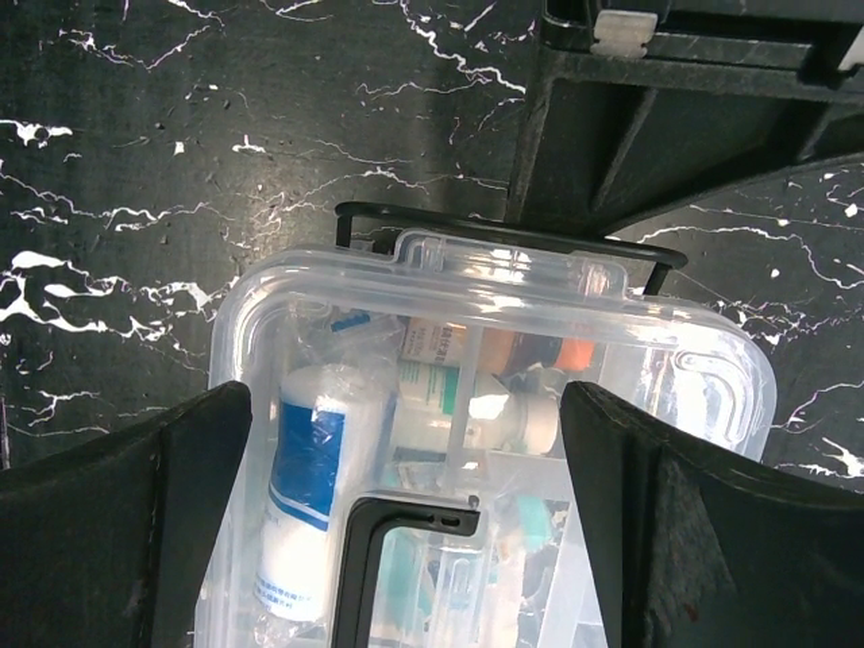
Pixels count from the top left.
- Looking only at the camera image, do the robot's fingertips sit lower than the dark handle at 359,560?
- nope
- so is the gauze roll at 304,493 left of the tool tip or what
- yep
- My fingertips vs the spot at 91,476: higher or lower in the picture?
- higher
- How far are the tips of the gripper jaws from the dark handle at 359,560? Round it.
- about 0.06 meters
